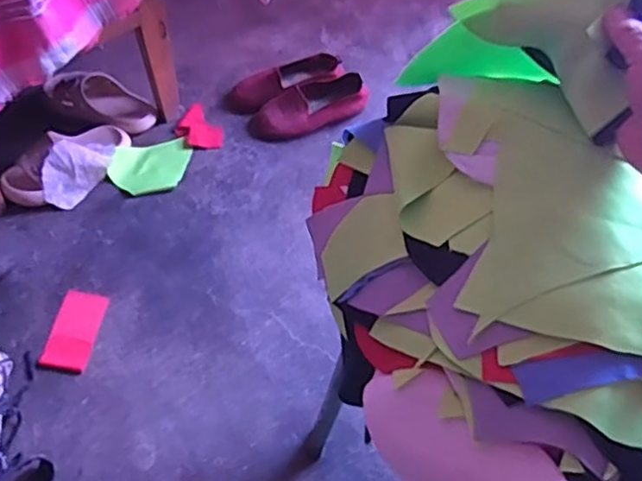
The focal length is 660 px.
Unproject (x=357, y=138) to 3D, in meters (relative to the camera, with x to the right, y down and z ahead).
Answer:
(0.031, -0.086, 0.560)

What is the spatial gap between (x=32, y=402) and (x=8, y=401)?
29 millimetres

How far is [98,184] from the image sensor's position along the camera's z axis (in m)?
1.07

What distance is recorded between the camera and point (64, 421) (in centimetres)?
83.7

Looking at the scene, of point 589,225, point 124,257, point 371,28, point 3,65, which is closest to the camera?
point 589,225

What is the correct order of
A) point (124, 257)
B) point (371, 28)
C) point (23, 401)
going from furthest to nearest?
point (371, 28) > point (124, 257) > point (23, 401)

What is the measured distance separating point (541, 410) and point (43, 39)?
2.187ft

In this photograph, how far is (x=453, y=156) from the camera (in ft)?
1.61

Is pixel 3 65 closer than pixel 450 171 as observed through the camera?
No

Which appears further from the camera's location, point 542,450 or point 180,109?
point 180,109

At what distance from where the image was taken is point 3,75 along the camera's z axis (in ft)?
2.51

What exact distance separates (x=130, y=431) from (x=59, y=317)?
0.675 ft

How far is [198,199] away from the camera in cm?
107.4

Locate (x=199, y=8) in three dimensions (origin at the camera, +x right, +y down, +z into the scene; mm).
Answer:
(-251, -479, 1361)

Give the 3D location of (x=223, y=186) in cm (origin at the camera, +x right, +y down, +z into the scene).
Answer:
(-16.4, -8.9, 109.4)

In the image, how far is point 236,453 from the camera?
33.10 inches

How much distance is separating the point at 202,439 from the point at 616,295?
59.1 cm

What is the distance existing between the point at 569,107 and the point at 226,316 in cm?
59.8

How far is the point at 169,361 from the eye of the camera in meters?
0.91

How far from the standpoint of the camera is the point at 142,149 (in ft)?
3.66

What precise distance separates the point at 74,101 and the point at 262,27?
42.7cm

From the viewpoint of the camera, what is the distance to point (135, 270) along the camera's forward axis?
3.237ft

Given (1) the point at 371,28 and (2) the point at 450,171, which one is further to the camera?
(1) the point at 371,28
